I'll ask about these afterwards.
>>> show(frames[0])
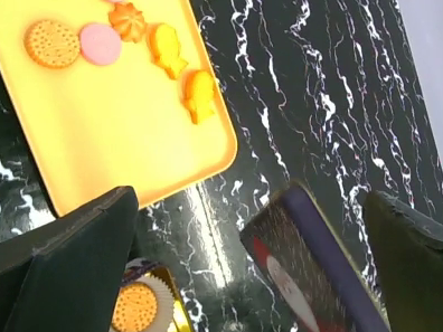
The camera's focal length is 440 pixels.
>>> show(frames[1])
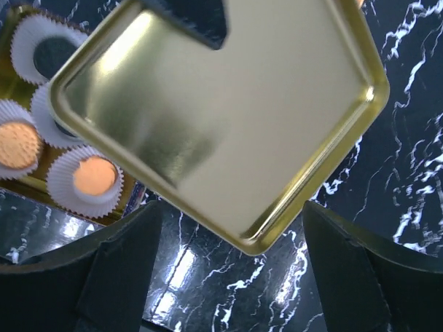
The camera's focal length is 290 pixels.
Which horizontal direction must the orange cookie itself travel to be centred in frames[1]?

Right.

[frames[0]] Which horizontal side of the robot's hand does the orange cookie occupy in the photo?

Left.

